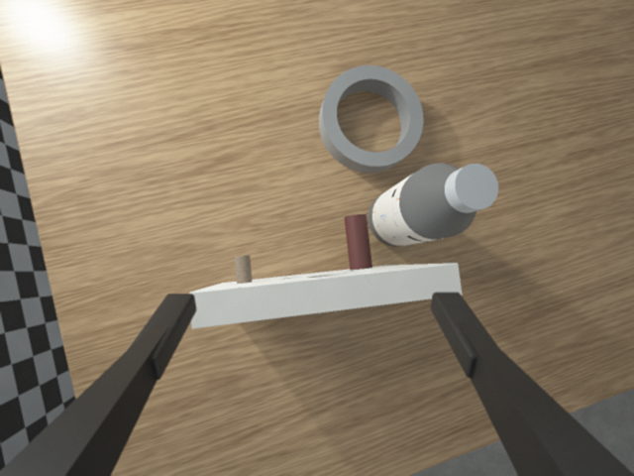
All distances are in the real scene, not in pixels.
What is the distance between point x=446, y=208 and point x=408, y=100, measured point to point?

16.6 centimeters

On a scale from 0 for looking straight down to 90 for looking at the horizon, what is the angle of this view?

9 deg

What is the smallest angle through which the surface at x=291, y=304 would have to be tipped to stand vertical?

90 deg

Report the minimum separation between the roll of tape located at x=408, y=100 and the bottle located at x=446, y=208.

2.3 centimeters

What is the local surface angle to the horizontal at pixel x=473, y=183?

0 deg

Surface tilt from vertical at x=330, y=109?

90 deg

